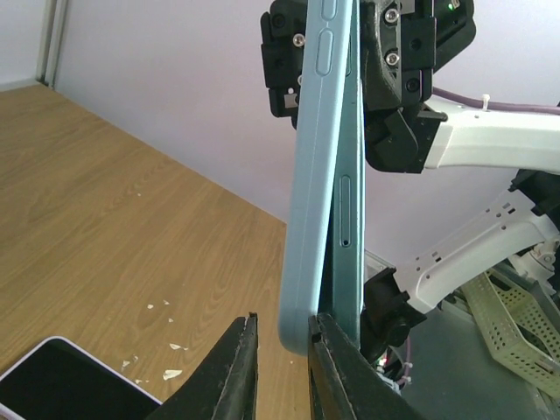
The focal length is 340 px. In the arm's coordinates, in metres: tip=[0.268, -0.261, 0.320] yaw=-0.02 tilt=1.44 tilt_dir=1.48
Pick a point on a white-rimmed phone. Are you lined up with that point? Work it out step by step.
White-rimmed phone: pixel (59, 382)
Going straight down, the gripper lands at: (281, 336)
Offset right in the image: about -0.076 m
Offset up in the image: about 0.115 m (as if seen from straight overhead; perspective puts the point's pixel below the landing spot)
Image right, in the arm's axes = (cos(yaw), sin(yaw)) = (cos(-0.02), sin(-0.02)) = (1.000, -0.020)
Image up, in the arm's axes = (-sin(yaw), cos(yaw)) = (0.020, 1.000)
Move = offset right * image right + offset up * image up = -0.076 * (1.000, -0.020) + 0.115 * (0.020, 1.000) = (-0.074, 0.117) m
Target = tip + move = (0.268, -0.261) + (-0.074, 0.117) = (0.194, -0.144) m
Length of the move = sqrt((-0.074)^2 + 0.117^2) = 0.138 m
Lined up (within 0.02 m)? 0.138 >= 0.02, so no
